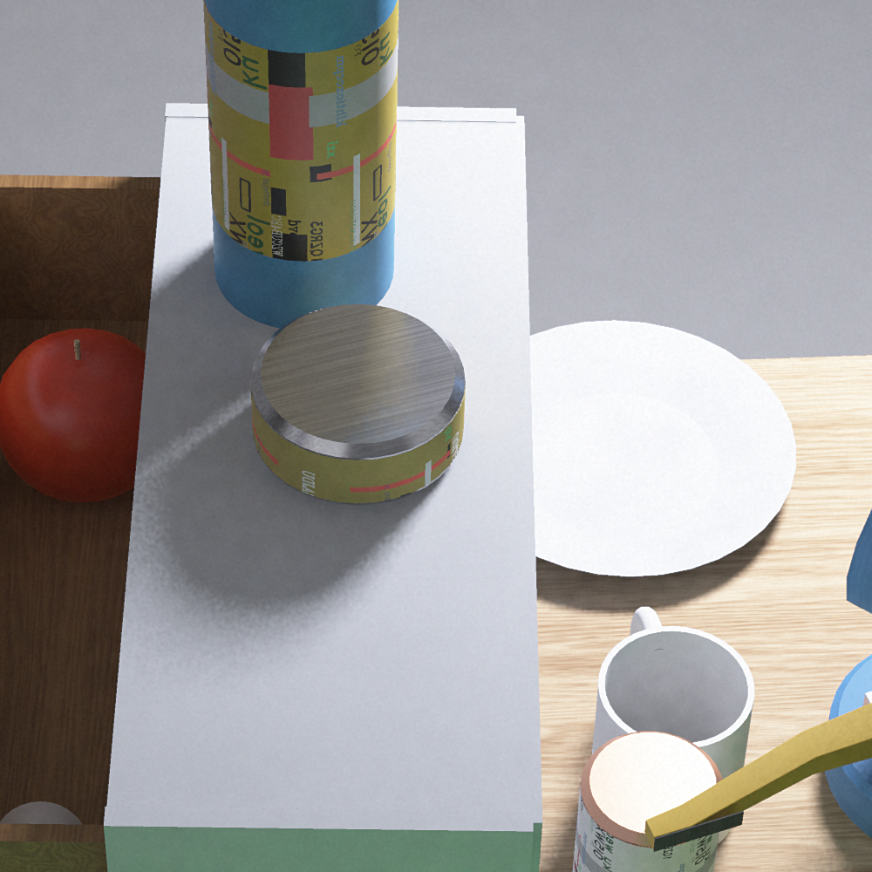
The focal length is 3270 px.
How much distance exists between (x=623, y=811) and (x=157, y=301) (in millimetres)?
325

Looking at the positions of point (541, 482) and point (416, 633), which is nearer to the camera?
point (416, 633)

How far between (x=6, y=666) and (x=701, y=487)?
1.715 feet

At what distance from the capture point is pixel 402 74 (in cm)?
297.4

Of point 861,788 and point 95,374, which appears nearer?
point 95,374

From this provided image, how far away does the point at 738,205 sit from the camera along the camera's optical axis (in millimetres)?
2863

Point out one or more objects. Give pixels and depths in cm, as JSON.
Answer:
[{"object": "can", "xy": [357, 404], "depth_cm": 128.1}]

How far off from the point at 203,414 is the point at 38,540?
14.0 cm

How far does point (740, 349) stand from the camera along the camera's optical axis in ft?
8.998

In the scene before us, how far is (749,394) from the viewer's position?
5.944ft

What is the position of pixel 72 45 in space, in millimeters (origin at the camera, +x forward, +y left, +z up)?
(2992, 332, 357)

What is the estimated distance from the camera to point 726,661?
1.597m

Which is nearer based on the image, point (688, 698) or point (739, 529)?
point (688, 698)

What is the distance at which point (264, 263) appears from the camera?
52.49 inches

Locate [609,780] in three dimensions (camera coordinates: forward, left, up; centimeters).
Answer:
(149.6, -7.9, -15.8)

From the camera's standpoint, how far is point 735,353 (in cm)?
273.9

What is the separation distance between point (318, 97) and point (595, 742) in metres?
0.454

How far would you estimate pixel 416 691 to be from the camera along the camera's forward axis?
4.029ft
